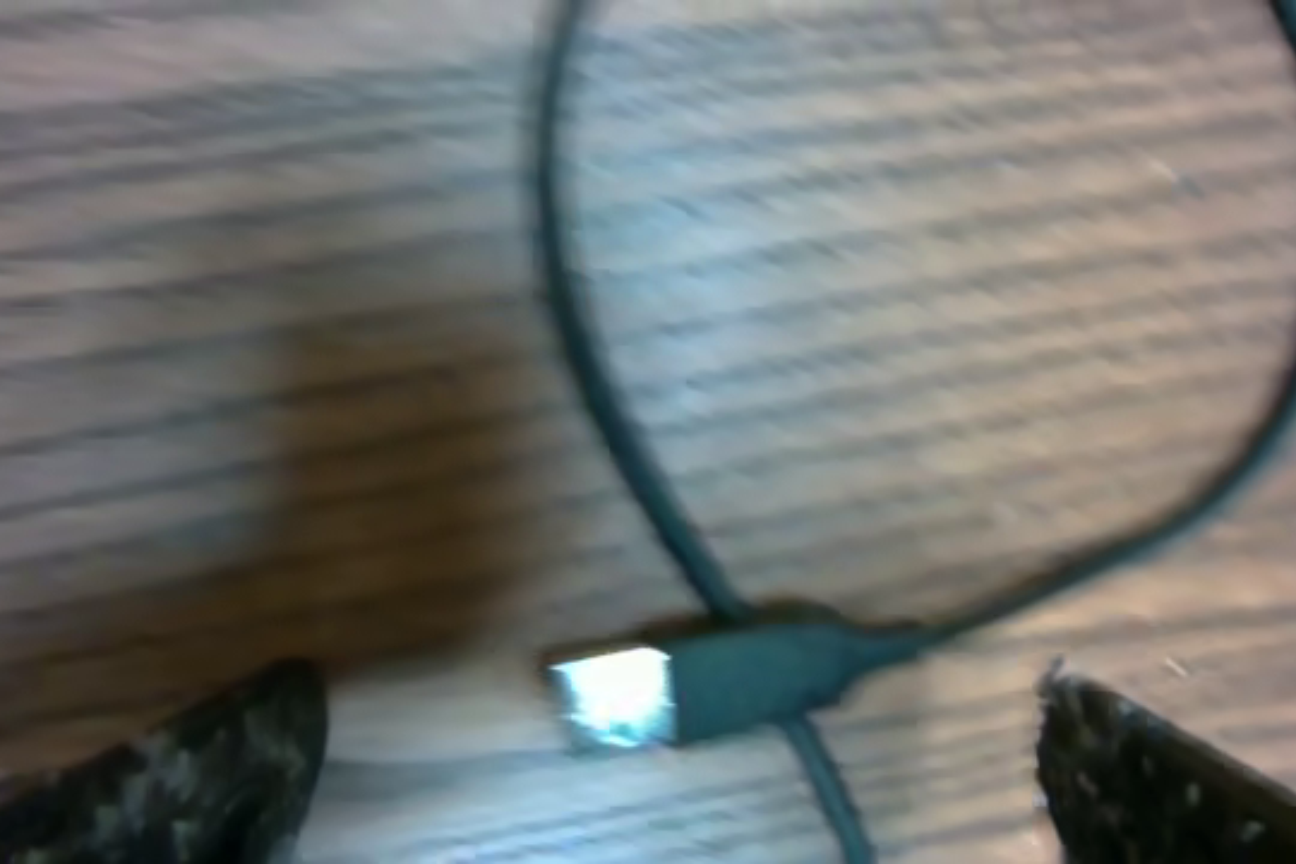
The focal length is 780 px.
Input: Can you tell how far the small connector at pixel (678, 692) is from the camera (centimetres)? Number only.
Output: 10.9
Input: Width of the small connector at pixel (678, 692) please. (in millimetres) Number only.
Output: 15
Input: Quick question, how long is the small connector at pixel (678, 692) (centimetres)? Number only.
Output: 5.4
